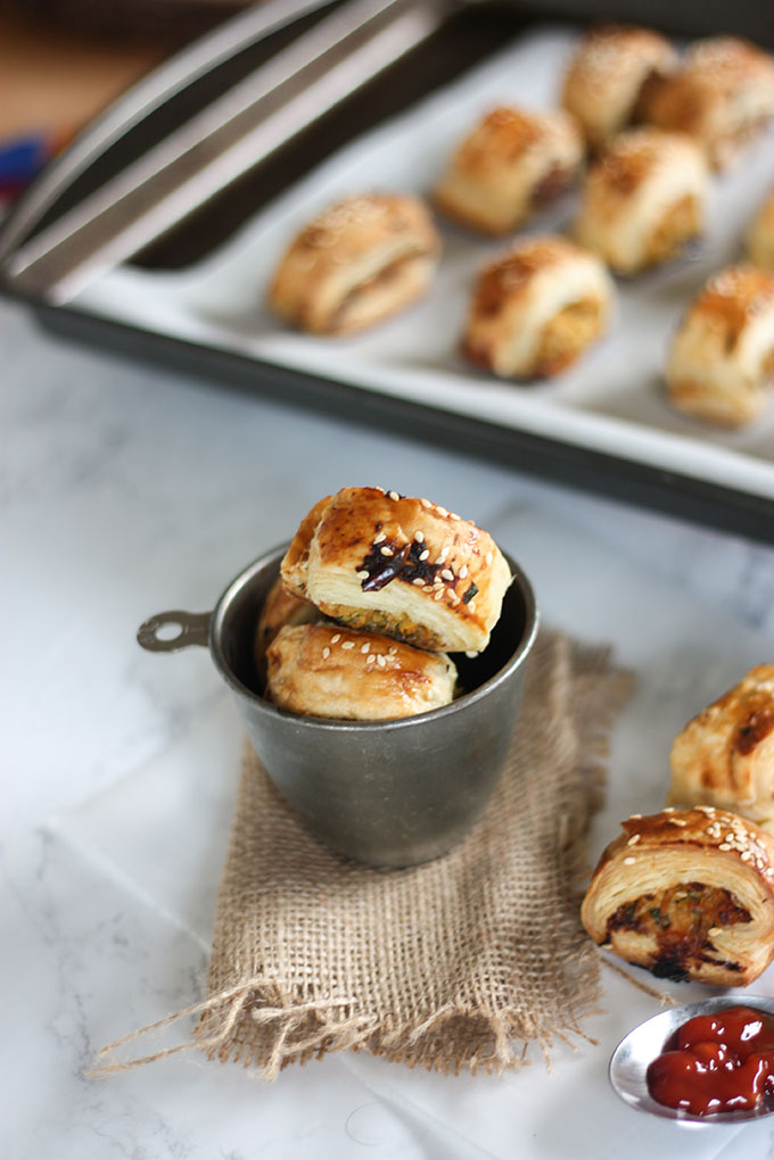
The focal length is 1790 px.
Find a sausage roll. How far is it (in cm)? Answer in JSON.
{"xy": [400, 569], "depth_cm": 41.2}
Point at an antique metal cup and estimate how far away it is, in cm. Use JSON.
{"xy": [370, 760], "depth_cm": 42.3}
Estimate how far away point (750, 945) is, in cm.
41.5
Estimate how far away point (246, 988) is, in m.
0.428
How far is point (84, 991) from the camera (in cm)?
44.8
